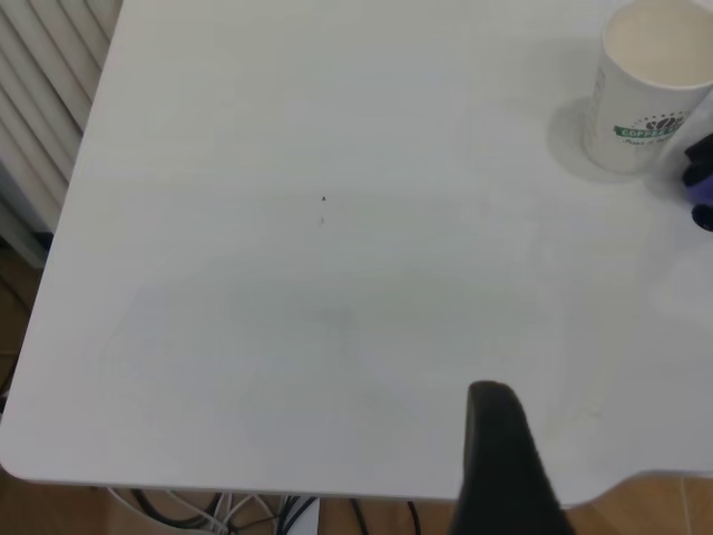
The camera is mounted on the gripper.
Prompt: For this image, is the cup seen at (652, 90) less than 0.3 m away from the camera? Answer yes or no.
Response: No

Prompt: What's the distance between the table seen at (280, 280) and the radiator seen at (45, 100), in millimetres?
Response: 660 mm

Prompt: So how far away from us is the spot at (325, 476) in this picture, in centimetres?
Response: 45.0 cm

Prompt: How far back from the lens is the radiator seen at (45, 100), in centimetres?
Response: 98.3 cm

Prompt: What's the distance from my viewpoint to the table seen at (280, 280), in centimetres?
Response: 51.5 cm

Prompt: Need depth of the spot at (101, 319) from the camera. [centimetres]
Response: 50.8 cm

